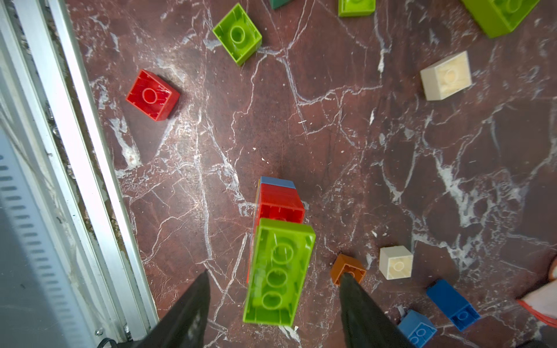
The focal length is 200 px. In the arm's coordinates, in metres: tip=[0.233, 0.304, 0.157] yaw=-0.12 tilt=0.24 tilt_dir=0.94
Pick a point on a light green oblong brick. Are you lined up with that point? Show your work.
Light green oblong brick: at (278, 271)
Going straight down, the gripper lands at: (271, 256)
Offset right in the image: about 0.004 m
Offset up in the image: about -0.010 m
Image right, in the arm's axes = (cos(yaw), sin(yaw)) = (cos(-0.12), sin(-0.12)) = (0.993, -0.120)
Image up, in the arm's axes = (-sin(yaw), cos(yaw)) = (0.120, 0.993)
Move = offset right * image right + offset up * image up = 0.004 * (0.993, -0.120) + (-0.010) * (0.120, 0.993) = (0.003, -0.010) m
New position = tip + move = (0.233, 0.304) + (0.003, -0.010) = (0.236, 0.294) m
Distance to move = sqrt(0.003^2 + (-0.010)^2) = 0.010 m
Lined up (within 0.02 m)? 0.010 < 0.02, so yes
